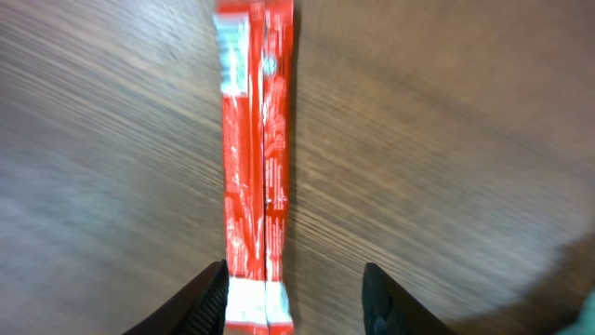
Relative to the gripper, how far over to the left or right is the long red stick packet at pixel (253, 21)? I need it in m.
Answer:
Left by 0.018 meters
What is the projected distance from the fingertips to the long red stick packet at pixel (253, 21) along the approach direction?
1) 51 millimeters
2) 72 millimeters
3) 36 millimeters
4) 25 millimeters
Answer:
2
